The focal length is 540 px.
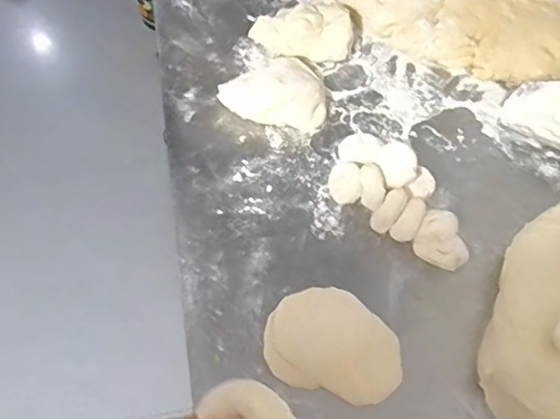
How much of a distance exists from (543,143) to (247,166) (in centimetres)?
45.8

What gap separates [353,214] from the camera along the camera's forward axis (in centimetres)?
76.9

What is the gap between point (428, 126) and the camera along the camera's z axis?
86.5 cm

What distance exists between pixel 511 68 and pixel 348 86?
27.0 cm

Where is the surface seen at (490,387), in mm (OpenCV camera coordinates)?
(237, 201, 611)

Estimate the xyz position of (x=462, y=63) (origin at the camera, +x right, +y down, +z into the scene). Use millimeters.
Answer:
(313, -251, 929)

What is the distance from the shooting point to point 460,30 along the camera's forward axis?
92.9cm

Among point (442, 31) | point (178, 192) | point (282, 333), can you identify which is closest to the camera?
point (282, 333)

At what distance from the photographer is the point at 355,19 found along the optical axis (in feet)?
3.198

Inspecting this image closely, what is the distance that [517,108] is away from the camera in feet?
2.843

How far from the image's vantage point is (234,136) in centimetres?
84.8

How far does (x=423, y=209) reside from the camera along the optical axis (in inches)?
28.94

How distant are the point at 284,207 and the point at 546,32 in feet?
1.746

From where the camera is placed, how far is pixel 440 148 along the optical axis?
2.753 feet

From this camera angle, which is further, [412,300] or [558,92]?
[558,92]

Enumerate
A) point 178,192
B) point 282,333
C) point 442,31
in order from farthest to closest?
point 442,31 > point 178,192 > point 282,333

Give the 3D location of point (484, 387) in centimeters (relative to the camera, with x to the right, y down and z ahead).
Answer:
(23.6, 20.6, 62.6)

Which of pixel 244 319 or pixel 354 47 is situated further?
pixel 354 47

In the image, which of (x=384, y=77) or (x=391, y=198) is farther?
(x=384, y=77)

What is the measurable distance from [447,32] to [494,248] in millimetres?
422

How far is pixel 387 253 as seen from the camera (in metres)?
0.720

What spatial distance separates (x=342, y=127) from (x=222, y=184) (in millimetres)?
218
